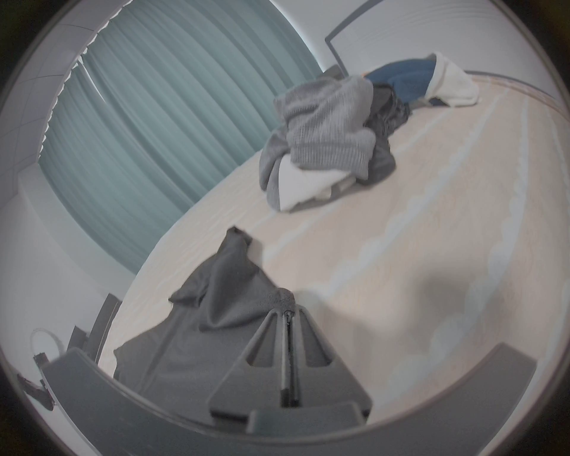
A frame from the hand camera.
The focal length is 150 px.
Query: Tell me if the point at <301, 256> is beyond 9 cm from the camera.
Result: yes
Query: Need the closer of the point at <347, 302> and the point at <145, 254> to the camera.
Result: That's the point at <347, 302>.
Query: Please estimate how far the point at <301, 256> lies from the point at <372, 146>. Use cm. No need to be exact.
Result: Estimated: 13 cm.
